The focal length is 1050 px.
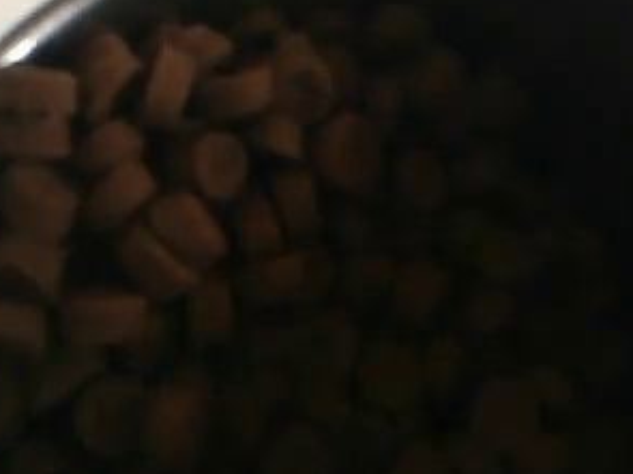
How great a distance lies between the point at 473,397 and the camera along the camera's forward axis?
9.4 cm

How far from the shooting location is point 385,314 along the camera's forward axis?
10.1cm

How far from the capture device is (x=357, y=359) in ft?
0.320

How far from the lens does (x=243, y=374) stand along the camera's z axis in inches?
3.74

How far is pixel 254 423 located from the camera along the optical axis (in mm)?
90
